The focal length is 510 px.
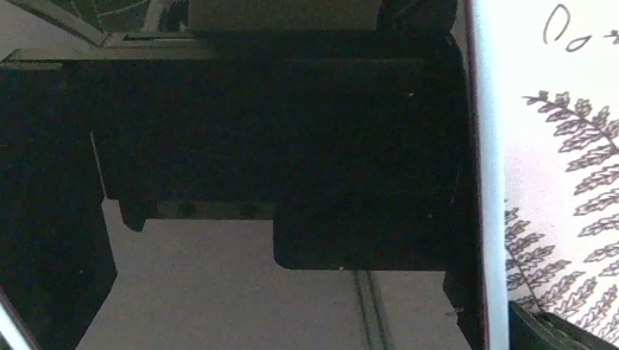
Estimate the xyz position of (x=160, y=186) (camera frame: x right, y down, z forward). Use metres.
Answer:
(-0.023, 0.002, 0.075)

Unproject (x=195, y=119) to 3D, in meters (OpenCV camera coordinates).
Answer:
(-0.016, -0.008, 0.071)

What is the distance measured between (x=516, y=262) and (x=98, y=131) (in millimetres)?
71

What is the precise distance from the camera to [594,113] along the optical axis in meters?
0.08

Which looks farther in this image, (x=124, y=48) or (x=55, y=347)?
(x=55, y=347)

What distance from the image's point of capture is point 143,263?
81mm

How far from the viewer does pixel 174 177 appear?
75mm

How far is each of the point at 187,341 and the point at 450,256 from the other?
4.8cm

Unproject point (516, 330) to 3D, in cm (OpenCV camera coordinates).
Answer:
(3.7, 2.8, 9.7)

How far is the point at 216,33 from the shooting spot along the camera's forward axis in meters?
0.07

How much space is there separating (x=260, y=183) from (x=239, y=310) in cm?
2.5

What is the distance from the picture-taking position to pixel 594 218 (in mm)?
86

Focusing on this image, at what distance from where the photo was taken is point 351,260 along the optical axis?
0.275ft

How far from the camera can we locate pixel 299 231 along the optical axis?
3.18 inches

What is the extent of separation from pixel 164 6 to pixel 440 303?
6.4cm

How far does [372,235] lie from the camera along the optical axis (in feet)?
0.27

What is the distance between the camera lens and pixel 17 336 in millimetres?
84

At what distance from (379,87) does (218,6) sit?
2.4 cm

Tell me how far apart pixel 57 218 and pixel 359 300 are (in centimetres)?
5.1

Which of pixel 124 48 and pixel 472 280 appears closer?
pixel 124 48
